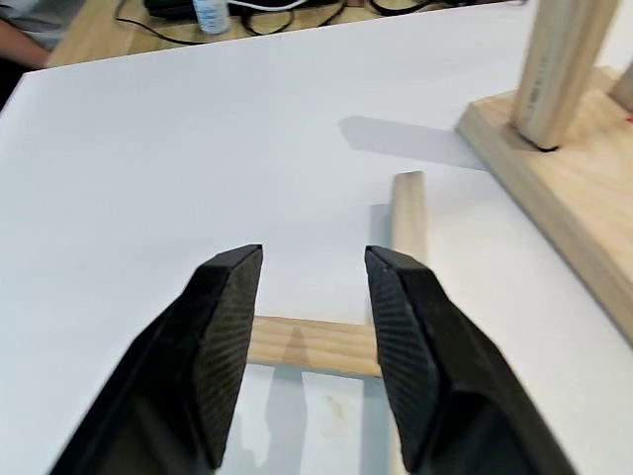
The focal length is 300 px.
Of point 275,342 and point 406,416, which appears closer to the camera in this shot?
point 406,416

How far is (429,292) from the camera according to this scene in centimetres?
6.7

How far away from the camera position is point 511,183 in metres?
0.218

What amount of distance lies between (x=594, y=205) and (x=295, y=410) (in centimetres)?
22.0

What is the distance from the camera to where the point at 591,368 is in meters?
0.164

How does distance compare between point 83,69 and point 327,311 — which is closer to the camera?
point 327,311

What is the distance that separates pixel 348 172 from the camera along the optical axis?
24.7 cm

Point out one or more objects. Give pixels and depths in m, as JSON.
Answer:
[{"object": "short crossbar", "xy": [312, 346], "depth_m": 0.170}]

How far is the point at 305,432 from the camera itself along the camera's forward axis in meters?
0.160

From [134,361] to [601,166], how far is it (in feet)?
0.916

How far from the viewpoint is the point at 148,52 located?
360 mm

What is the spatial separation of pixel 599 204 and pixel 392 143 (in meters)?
0.147

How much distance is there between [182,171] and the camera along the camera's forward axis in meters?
0.260

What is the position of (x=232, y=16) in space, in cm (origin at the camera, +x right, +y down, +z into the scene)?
(-10.8, -30.2, 39.5)

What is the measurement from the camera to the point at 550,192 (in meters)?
0.194

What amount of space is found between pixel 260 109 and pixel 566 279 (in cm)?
28.2

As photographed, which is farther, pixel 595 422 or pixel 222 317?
pixel 595 422

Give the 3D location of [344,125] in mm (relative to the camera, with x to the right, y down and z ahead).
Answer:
(27, -111, 276)
